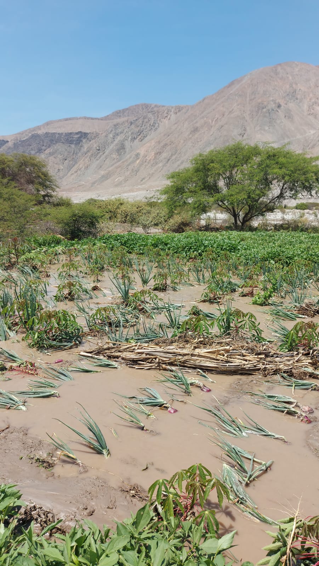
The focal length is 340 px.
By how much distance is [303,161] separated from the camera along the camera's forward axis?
21281mm

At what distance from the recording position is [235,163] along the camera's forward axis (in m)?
21.9

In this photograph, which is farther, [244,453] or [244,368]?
[244,368]

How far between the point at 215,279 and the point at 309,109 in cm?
8357

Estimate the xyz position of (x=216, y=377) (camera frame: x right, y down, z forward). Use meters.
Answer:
(0.63, 1.06, 3.81)

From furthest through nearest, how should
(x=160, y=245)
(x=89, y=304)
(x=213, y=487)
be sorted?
(x=160, y=245)
(x=89, y=304)
(x=213, y=487)

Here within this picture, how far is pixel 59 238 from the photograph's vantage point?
1652 cm

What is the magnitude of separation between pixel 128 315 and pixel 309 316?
3038 millimetres

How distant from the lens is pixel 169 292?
7.80 m

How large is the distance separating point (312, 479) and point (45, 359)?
10.5ft

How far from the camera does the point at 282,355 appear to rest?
3.98 m

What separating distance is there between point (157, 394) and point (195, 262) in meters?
7.31

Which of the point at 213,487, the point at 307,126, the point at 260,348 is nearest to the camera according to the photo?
the point at 213,487

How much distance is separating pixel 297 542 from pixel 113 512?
1.04m

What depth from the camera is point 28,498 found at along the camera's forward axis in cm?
208

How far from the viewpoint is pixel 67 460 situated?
8.17 ft

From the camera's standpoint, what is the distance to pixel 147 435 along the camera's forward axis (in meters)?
2.81

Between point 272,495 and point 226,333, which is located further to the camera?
point 226,333

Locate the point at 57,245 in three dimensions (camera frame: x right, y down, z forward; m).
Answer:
(-4.42, -1.63, 14.74)

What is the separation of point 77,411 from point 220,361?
1661 mm

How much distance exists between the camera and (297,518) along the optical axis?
70.4 inches

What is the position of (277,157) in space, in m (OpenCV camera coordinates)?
(7.48, -7.96, 21.64)

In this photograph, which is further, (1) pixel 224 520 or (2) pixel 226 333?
(2) pixel 226 333
